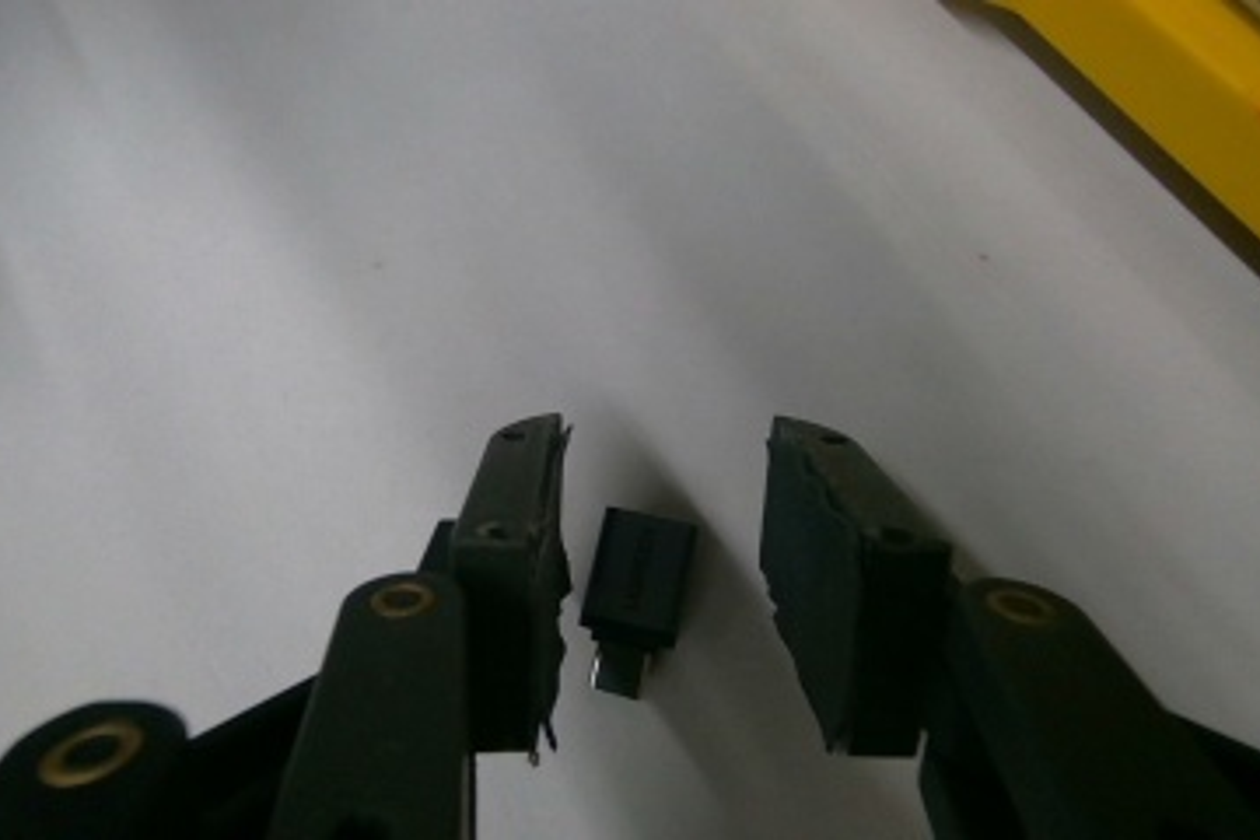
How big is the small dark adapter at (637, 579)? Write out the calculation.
True span ≈ 2.6 cm
Opposite edges: (615, 691), (650, 516)
Span in pixels = √((650 − 615)² + (691 − 516)²) = 178 px
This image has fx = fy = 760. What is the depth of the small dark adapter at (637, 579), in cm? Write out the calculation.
Distance from the camera = focal length × true span / span in pixels = 760 × 2.6 / 178 = 11.1 cm
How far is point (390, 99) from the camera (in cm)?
15.1
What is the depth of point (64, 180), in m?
0.154
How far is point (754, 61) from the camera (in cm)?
14.5
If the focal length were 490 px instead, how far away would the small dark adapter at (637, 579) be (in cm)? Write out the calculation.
Distance from the camera = focal length × true span / span in pixels = 490 × 2.6 / 178 = 7.2 cm
